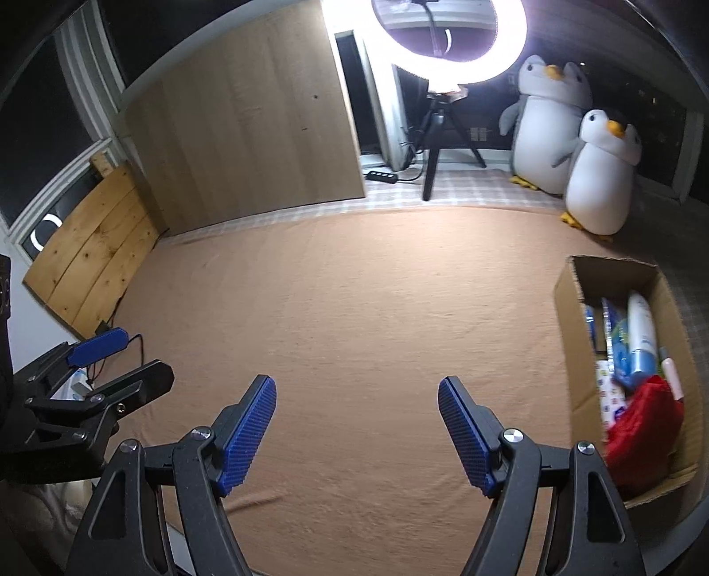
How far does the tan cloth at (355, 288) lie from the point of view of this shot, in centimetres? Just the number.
34.9

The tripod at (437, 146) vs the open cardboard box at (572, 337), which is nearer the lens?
open cardboard box

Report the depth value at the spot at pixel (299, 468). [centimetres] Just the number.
22.9

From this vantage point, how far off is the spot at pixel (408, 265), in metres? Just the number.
0.352

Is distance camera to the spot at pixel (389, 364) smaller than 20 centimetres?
Nope

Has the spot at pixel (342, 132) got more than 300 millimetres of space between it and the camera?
Yep

